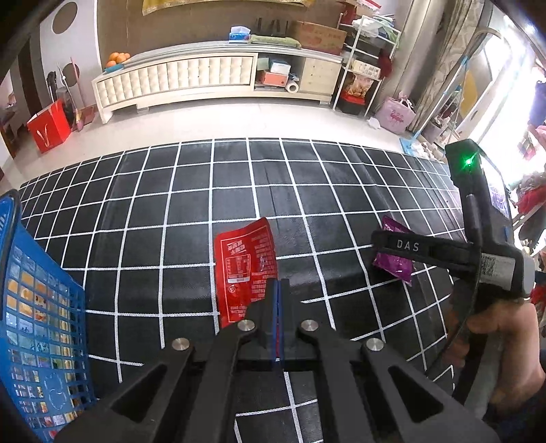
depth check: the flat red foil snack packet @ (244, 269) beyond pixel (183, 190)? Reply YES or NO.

NO.

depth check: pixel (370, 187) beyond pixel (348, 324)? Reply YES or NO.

YES.

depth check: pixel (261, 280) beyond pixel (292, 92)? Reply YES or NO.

NO.

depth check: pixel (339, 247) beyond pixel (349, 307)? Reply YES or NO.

YES.

